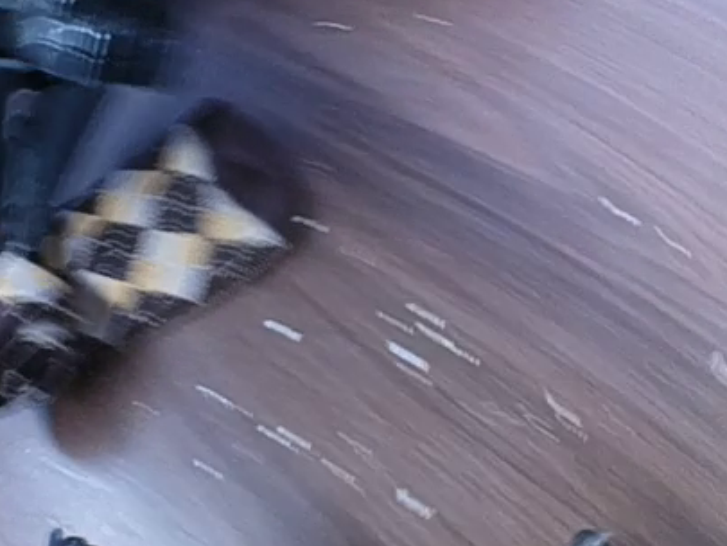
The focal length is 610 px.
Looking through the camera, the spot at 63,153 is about 6.9 inches away.
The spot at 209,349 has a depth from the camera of 7.6 inches.
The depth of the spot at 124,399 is 7.3 inches.
